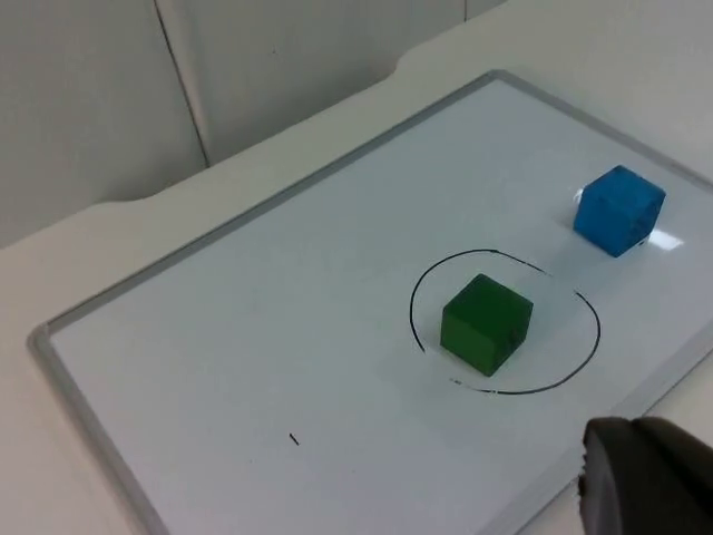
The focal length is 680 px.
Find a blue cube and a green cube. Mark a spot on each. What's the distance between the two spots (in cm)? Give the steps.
Blue cube: pixel (621, 210), depth: about 57.6 cm
Green cube: pixel (486, 324), depth: about 50.5 cm
Offset in the image plane: about 15.5 cm
Depth offset = 57.6 - 50.5 = 7.1 cm
Distance = sqrt(offset in the image plane^2 + depth offset^2) = sqrt(15.5^2 + 7.1^2) = 17.0 cm
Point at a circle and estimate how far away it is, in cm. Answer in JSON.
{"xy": [586, 356], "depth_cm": 53.9}
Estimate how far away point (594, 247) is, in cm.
61.4
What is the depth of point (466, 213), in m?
0.654
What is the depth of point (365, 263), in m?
0.621
